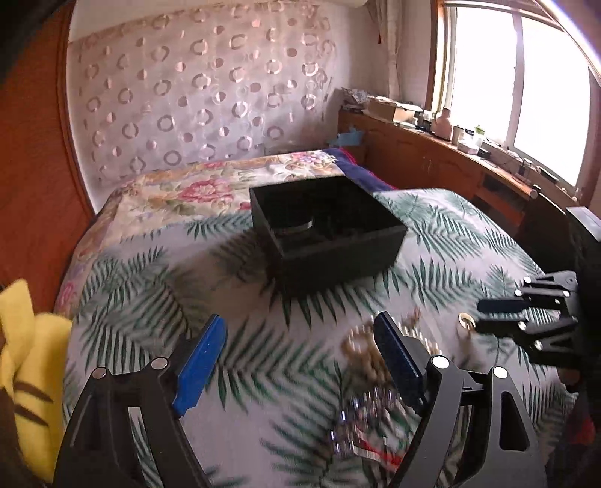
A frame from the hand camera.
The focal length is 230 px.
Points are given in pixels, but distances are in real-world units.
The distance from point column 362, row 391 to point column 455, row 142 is 169.6 cm.
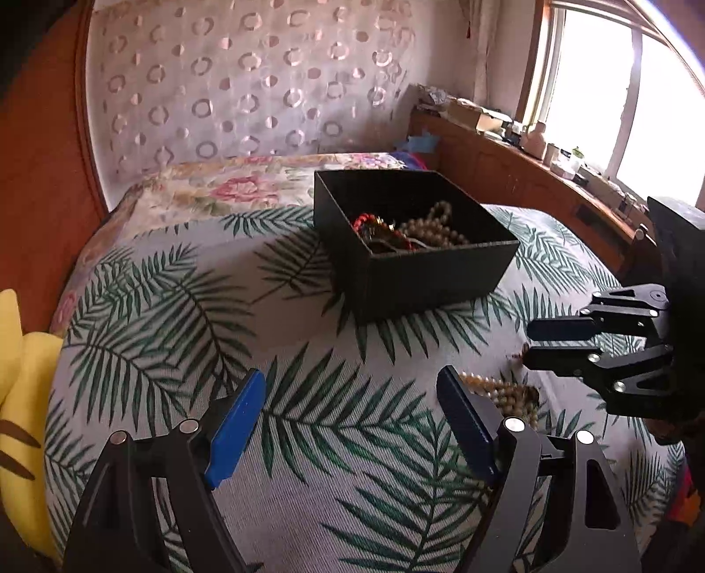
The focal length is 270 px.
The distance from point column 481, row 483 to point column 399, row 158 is 148.1 cm.
